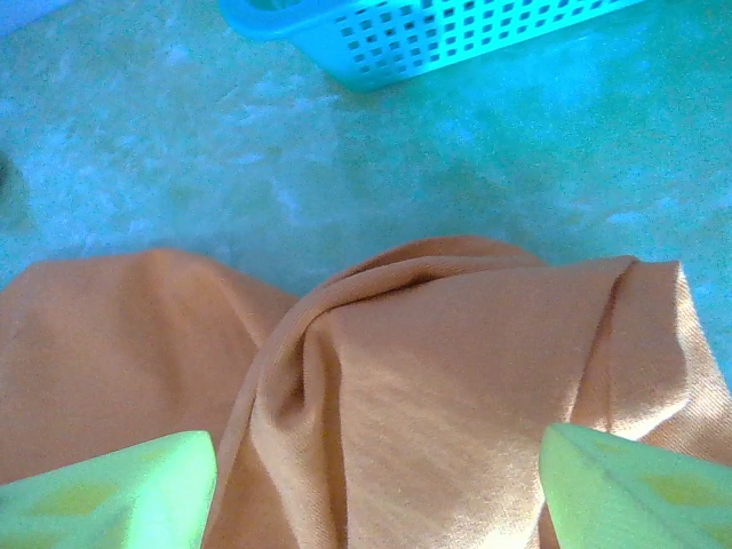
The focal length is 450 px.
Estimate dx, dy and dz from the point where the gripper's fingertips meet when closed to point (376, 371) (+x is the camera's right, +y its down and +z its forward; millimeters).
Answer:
(1, 0, 75)

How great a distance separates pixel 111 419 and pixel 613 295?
0.990 feet

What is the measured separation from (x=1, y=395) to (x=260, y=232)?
20.8 centimetres

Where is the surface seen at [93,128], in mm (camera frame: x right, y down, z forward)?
(-231, -122, 368)

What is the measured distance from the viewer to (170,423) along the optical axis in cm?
28.2

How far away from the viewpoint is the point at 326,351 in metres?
0.189

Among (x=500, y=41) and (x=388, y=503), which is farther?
(x=500, y=41)

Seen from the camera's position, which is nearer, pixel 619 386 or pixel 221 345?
pixel 619 386

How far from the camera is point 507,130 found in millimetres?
271

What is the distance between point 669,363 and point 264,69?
0.319m

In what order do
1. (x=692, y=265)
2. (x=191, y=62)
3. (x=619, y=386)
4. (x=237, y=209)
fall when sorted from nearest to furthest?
(x=619, y=386) → (x=692, y=265) → (x=237, y=209) → (x=191, y=62)

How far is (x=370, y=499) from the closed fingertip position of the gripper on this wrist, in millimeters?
87

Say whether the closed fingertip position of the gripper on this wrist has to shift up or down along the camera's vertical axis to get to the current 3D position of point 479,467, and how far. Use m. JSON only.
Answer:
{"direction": "down", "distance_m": 0.026}

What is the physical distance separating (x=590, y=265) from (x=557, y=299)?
0.062ft

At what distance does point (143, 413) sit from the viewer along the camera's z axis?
28.8 cm

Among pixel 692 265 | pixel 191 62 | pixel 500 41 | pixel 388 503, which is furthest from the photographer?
pixel 191 62

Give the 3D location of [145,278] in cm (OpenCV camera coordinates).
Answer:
(-15.1, 0.2, 30.0)

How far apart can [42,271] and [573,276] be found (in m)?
0.351

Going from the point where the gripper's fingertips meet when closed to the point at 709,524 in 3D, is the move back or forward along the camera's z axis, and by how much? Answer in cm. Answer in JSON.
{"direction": "back", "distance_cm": 3.6}

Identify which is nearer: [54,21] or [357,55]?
[357,55]

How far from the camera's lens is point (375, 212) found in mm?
282

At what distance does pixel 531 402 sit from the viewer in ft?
0.464

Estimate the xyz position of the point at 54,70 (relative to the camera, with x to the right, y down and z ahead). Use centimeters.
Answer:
(-28.5, -18.6, 39.9)

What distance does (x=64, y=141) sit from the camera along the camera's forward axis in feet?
1.225

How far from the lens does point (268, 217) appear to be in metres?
0.301

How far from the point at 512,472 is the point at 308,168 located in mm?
229

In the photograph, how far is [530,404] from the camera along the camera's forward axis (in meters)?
0.141
